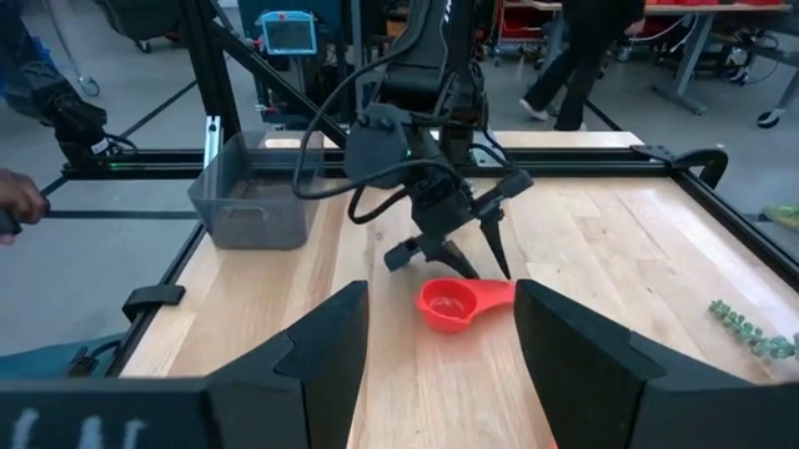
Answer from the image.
<question>How far must the jaws travel forward to reach the level of the plant @ (775, 348)? A rough figure will do.</question>
<answer>22 cm.</answer>
<question>What left-right shift would put the TCP in line with the plant @ (775, 348)? A rough figure will do.</question>
<answer>34 cm to the right.</answer>
